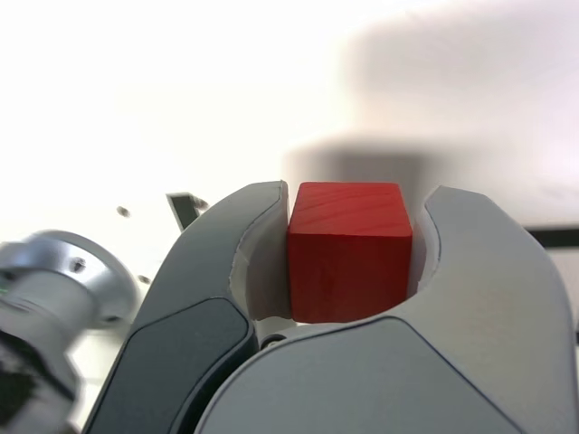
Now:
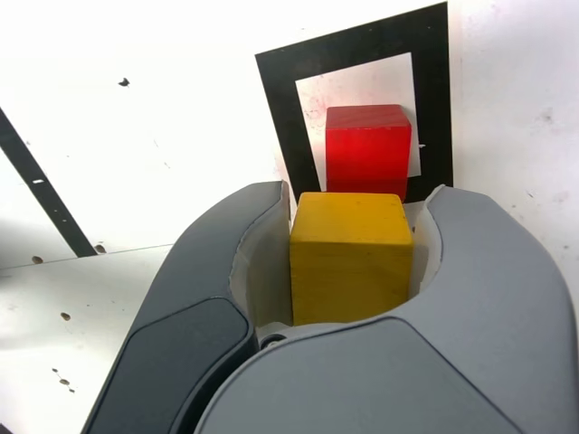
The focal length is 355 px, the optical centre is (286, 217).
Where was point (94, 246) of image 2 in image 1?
hidden
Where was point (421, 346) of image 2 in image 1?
on the gripper
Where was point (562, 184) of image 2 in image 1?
out of view
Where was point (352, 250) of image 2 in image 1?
moved
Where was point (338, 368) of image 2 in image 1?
on the gripper
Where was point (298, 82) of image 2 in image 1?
hidden
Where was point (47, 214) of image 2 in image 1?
hidden
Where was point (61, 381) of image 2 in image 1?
hidden
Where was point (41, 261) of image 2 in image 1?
hidden
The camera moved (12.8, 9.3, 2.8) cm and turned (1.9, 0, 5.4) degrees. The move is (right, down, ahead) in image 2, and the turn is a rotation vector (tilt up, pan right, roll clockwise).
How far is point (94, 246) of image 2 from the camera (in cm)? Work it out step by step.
In image 1: hidden, so can't triangulate
Estimated depth ~ 27.8 cm
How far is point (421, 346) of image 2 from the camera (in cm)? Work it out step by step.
In image 1: it moves with the camera, so can't triangulate
Estimated depth ~ 5.7 cm
